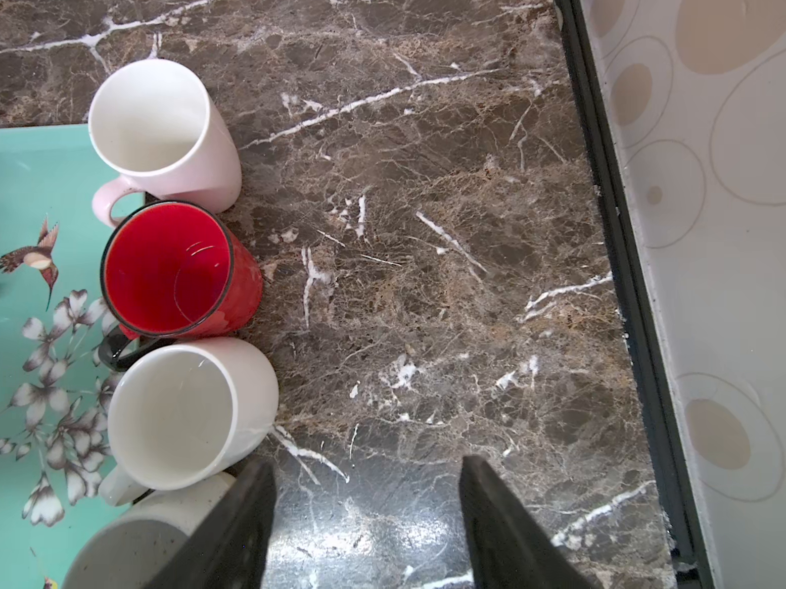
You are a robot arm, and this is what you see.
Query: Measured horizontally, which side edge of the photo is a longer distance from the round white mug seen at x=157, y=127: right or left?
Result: right
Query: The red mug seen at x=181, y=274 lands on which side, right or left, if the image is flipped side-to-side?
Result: right
